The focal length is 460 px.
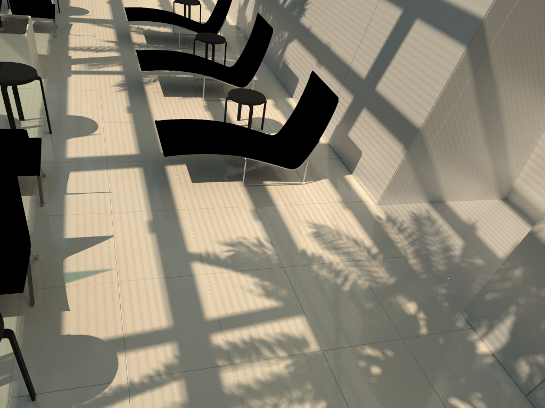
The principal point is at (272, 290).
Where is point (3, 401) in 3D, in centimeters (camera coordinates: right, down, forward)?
(-192, 80, 331)

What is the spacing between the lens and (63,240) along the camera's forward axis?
4.65 m

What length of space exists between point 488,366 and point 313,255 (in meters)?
2.05

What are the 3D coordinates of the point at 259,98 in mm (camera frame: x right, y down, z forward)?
(-183, -2812, 6777)

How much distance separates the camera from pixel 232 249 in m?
4.94

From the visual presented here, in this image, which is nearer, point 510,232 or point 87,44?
point 510,232

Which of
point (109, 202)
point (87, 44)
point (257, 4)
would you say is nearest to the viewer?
point (109, 202)

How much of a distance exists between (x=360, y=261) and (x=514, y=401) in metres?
2.04

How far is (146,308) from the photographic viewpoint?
163 inches

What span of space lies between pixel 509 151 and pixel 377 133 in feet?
5.68

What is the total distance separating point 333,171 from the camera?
654cm

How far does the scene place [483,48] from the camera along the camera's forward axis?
4.92 meters

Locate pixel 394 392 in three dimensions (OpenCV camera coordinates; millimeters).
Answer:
(1013, 857, 3865)

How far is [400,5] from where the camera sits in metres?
5.85

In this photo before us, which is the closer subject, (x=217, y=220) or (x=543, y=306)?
(x=543, y=306)

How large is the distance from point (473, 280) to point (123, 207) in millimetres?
4001

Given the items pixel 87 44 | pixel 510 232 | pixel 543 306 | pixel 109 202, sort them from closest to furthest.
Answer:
pixel 543 306
pixel 109 202
pixel 510 232
pixel 87 44

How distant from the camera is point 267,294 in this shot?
452 cm

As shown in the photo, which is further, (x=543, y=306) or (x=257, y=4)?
(x=257, y=4)

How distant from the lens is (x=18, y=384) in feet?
11.2

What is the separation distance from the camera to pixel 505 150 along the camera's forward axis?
603 cm

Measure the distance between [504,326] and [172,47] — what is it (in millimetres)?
8451

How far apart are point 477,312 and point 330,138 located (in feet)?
12.5
